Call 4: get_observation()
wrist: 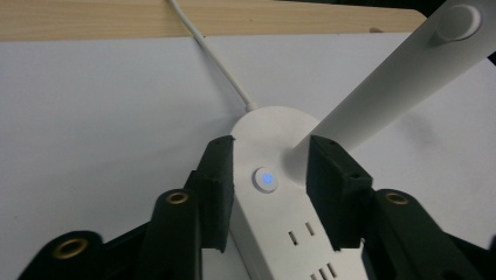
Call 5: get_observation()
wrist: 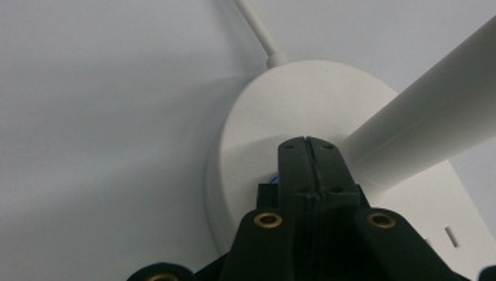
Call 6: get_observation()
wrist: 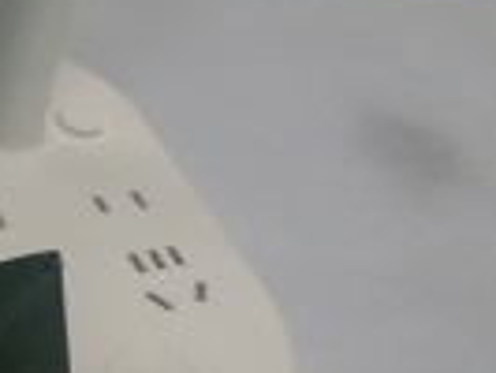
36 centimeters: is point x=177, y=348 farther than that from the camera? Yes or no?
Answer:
no
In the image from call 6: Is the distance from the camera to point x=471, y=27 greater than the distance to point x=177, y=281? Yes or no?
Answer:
yes
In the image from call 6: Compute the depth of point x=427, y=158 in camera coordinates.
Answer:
Depth: 39.3 centimeters.
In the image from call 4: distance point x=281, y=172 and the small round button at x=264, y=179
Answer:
Roughly 1.4 centimeters.
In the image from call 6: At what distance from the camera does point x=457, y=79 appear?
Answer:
46.8 centimeters.
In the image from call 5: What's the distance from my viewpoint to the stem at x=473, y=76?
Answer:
About 6.5 centimeters.
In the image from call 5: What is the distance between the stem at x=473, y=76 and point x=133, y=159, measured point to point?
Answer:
About 11.5 centimeters, straight-line.
